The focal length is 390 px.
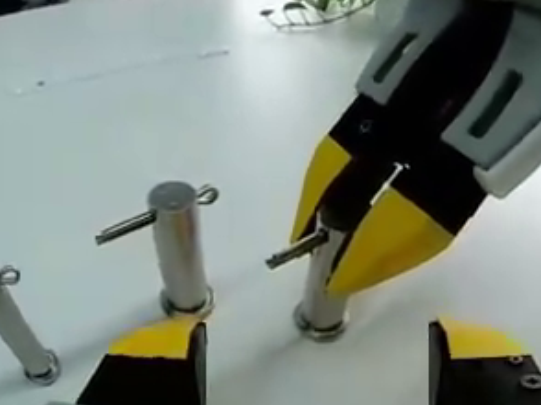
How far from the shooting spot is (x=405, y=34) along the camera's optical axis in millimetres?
138

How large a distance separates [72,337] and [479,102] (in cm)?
19.2

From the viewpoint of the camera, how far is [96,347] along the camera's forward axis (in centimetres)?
15.6

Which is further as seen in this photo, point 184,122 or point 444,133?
point 184,122

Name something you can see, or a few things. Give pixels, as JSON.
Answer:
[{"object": "metal pin", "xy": [322, 299]}]

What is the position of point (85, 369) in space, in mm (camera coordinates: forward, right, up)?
(146, -81, -74)

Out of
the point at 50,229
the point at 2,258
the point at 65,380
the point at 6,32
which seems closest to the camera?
the point at 65,380

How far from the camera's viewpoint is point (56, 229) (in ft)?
0.69

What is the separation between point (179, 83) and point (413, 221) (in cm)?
33.8

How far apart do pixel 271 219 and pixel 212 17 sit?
0.59 m

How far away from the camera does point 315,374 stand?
0.513 ft

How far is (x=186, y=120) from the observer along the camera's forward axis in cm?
33.1

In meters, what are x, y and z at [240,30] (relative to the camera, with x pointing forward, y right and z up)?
(0.611, -0.056, 0.287)

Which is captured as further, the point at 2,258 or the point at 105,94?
the point at 105,94

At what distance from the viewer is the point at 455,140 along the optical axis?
11.4cm

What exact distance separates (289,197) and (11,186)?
0.653ft

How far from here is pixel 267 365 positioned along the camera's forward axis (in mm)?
159

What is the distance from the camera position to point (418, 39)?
0.433 ft
